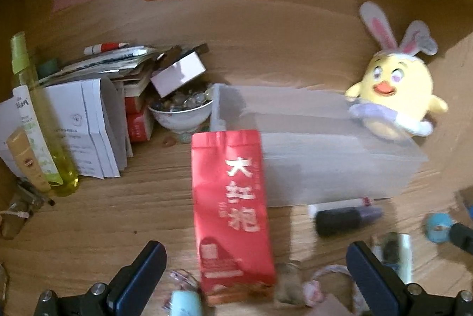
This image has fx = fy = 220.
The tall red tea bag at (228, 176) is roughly 0.05 metres across.
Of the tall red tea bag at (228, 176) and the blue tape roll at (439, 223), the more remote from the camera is the blue tape roll.
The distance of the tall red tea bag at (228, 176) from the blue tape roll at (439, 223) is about 0.25 metres.
